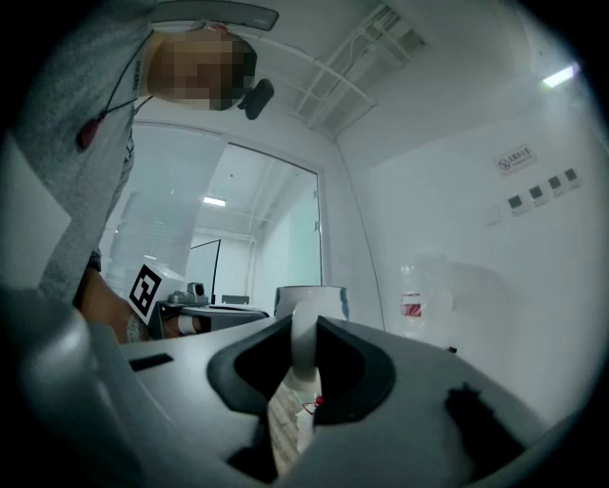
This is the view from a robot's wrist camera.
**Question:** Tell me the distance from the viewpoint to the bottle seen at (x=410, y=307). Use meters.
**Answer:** Close to 0.52m.

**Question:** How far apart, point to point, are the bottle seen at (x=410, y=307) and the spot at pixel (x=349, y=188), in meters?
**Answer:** Somewhere around 1.21m.

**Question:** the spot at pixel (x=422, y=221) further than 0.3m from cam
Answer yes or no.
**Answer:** yes

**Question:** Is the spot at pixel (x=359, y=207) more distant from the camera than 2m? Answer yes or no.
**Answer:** no

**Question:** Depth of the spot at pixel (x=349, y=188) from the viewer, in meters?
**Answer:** Roughly 1.39m from the viewpoint.

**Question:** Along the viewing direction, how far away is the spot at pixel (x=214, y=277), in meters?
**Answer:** Estimated at 1.30m.

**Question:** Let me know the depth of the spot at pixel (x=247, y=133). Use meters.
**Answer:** Roughly 1.12m from the viewpoint.

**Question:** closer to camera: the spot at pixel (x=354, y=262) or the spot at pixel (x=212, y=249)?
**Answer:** the spot at pixel (x=354, y=262)

